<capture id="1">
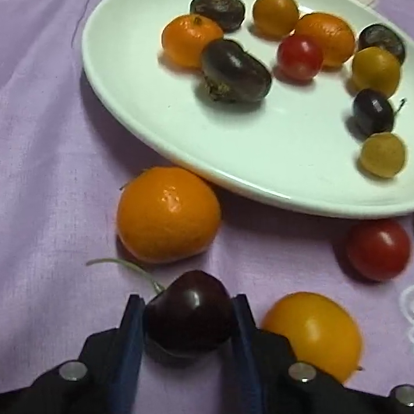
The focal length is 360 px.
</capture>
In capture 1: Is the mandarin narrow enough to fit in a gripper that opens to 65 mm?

Yes.

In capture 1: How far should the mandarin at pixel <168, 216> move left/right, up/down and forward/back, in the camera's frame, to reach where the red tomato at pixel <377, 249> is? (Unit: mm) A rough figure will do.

87 to the right, 14 down, 10 forward

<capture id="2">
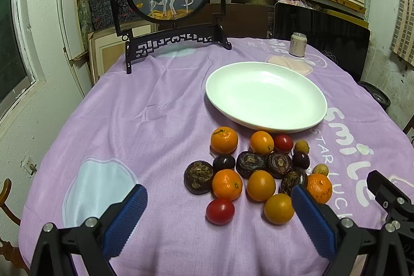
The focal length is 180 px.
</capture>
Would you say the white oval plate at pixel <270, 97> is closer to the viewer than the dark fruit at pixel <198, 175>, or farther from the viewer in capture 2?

farther

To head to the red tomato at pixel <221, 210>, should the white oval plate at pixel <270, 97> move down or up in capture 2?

down

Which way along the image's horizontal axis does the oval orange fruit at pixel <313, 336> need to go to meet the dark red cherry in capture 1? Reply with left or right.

left

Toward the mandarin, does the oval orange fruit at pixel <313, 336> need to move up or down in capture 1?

up

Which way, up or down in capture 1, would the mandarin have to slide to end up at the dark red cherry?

down

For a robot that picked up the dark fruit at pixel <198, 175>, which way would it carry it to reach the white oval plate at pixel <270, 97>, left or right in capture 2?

right

